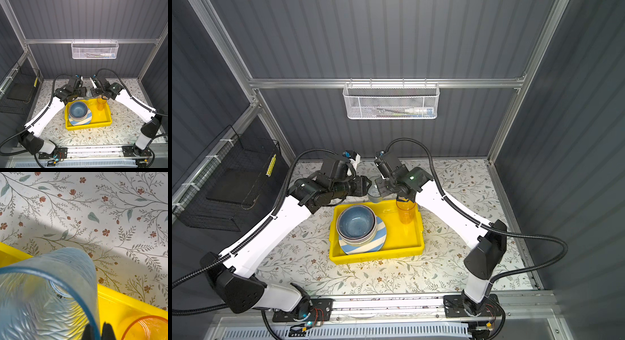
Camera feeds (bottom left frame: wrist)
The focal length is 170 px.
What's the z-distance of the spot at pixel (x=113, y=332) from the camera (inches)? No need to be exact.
About 4 inches

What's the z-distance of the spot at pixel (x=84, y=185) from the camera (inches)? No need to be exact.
About 16 inches

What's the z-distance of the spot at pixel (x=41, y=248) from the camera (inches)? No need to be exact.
About 16 inches

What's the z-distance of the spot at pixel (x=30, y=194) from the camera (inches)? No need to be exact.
About 17 inches

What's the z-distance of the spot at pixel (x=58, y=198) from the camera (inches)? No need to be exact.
About 16 inches

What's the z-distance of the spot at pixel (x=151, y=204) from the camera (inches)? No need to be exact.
About 15 inches

